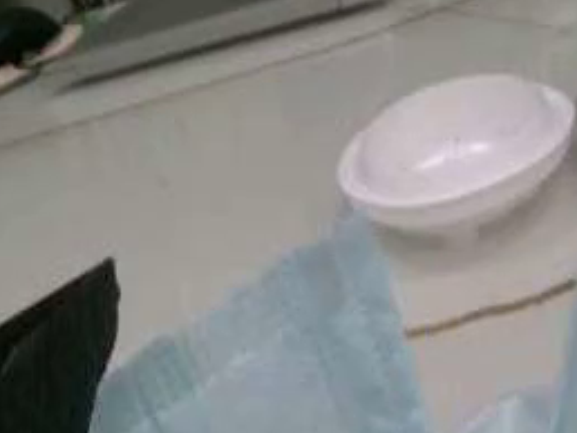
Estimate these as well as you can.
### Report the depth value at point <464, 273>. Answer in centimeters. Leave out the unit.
25.4

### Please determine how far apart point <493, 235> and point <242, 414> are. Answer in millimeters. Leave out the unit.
164

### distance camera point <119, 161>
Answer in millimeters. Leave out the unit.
457

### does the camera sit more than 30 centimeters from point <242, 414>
nope

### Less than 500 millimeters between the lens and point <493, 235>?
yep

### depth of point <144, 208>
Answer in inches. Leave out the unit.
15.3

